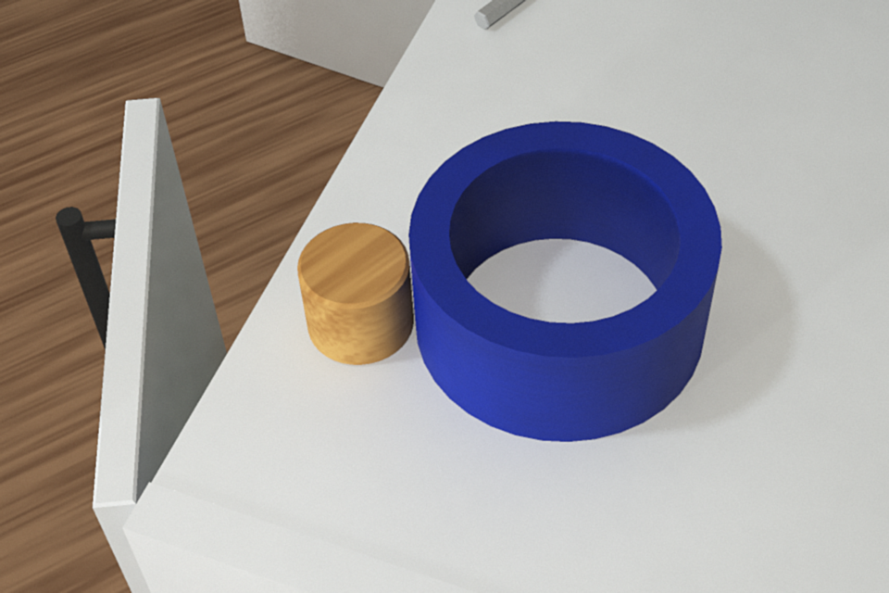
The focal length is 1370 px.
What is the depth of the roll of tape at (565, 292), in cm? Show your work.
Real size ≈ 11.3 cm
Endpoints: (565, 121), (565, 441)
Size in pixels = 441 - 121 = 320 px
Depth = focal length · real size / size in pixels = 1370 · 11.3 / 320 = 48.4 cm
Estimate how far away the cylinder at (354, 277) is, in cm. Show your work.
Real size ≈ 4.9 cm
Endpoints: (348, 224), (365, 363)
Size in pixels = √((365 - 348)² + (363 - 224)²) = 140 px
Depth = focal length · real size / size in pixels = 1370 · 4.9 / 140 = 48.0 cm
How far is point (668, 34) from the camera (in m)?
0.580
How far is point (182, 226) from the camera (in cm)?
59.8
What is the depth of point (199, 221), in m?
0.789
